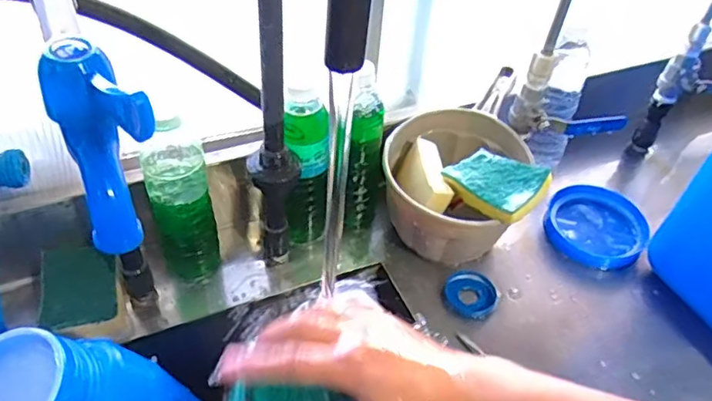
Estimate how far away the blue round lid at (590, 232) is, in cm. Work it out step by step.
Opposite edges: (543, 227), (649, 227)
True size ≈ 13.2 cm
Size in the image = 649 − 543 = 106 px
Focal length ≈ 580 px
Distance from the camera = focal length × true size / size in the image = 580 × 13.2 / 106 = 72.2 cm
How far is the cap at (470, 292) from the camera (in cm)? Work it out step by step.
Opposite edges: (442, 295), (498, 295)
True size ≈ 6.3 cm
Size in the image = 498 − 442 = 56 px
Distance from the camera = focal length × true size / size in the image = 580 × 6.3 / 56 = 65.2 cm
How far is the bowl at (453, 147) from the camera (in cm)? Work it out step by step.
Opposite edges: (456, 108), (456, 265)
True size ≈ 18.2 cm
Size in the image = 265 − 108 = 157 px
Distance from the camera = focal length × true size / size in the image = 580 × 18.2 / 157 = 67.2 cm
